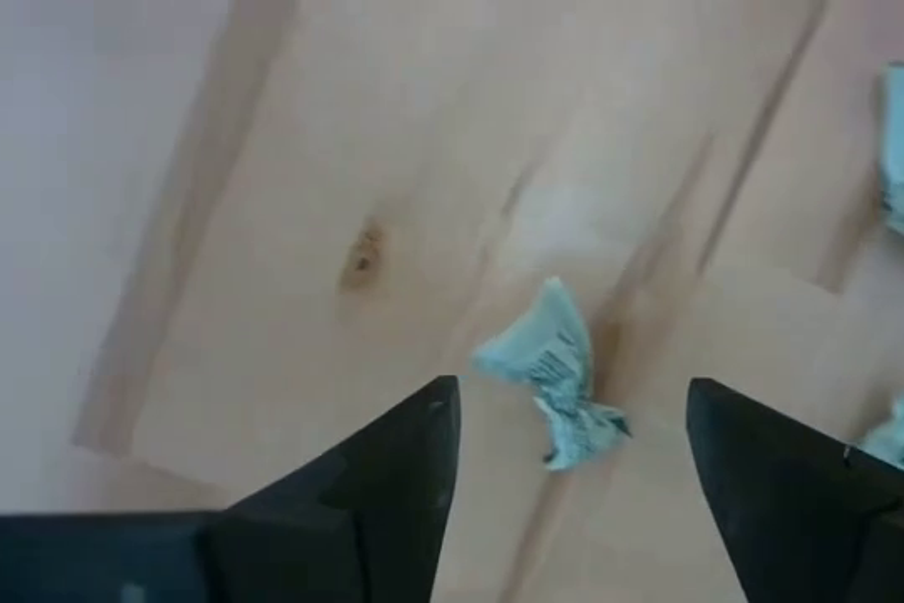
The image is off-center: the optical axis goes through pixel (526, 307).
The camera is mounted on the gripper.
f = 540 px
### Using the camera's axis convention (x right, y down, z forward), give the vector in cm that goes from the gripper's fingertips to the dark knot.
(-5.0, -3.1, 2.3)

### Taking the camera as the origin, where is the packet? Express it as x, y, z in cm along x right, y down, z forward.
(0.8, 1.7, 14.2)

